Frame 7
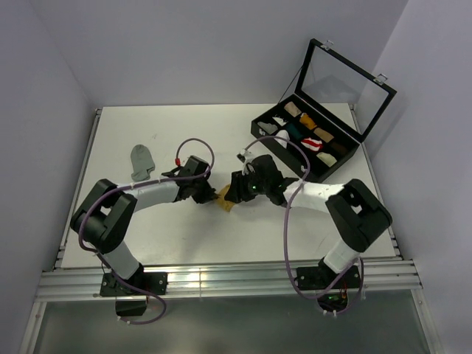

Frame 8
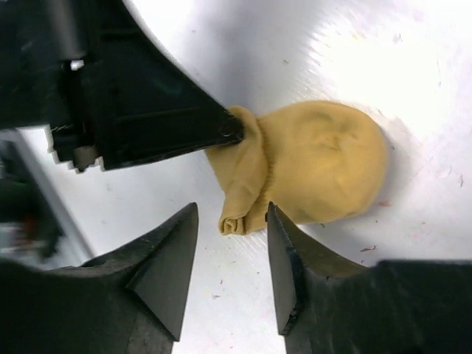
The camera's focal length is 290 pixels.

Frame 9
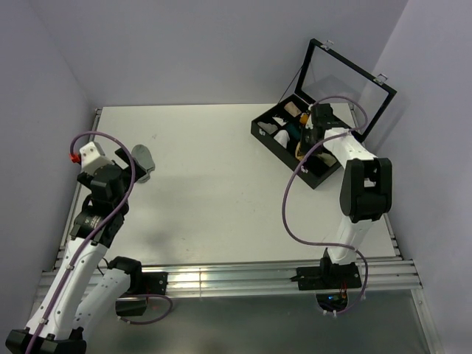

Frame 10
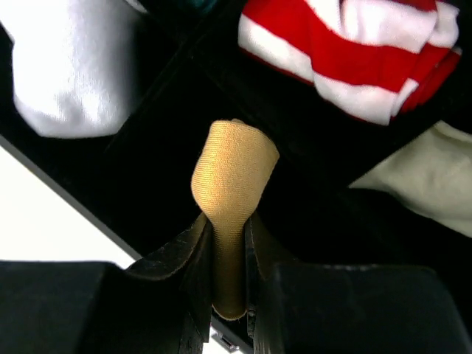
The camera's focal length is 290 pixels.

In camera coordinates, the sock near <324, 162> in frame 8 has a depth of 6 inches.
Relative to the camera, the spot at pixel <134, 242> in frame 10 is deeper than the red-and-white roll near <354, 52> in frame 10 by 1 inch.
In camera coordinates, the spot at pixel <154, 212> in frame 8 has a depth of 10 inches.
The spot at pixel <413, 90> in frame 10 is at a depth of 4 inches.
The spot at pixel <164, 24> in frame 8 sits 10 inches from the camera.
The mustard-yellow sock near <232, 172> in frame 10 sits 5 inches from the camera.
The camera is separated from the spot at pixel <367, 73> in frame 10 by 4 inches.
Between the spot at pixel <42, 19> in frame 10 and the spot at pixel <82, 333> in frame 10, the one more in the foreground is the spot at pixel <82, 333> in frame 10.
